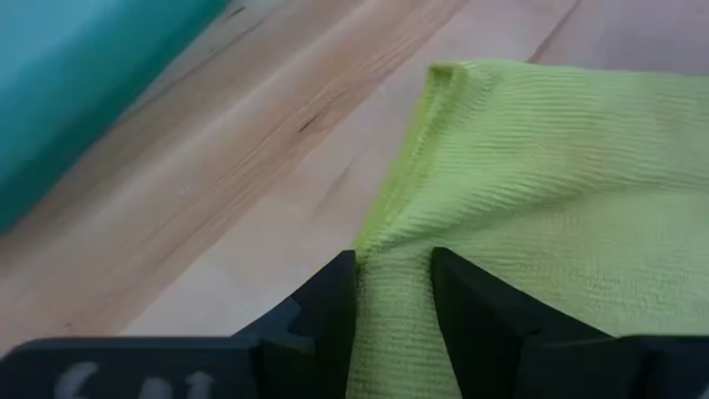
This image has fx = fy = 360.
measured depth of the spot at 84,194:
13 cm
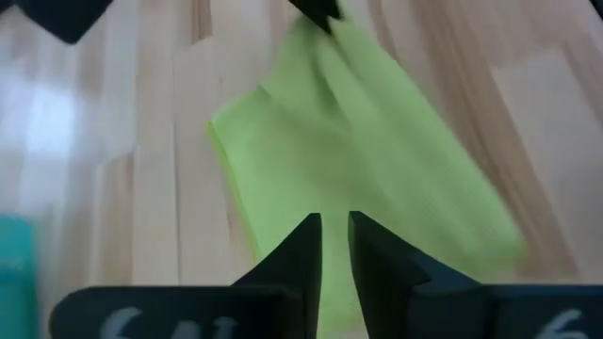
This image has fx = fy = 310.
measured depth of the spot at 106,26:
33 cm
